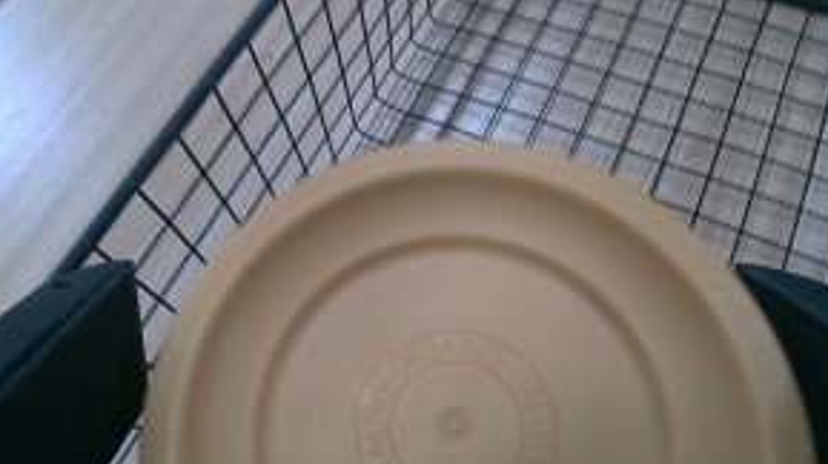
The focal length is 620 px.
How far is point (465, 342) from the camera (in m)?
0.09
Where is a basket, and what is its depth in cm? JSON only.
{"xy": [726, 50], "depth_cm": 20.1}
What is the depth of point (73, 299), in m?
0.07
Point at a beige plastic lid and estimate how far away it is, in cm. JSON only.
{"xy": [474, 402], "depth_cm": 8.1}
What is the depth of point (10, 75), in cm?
23.3
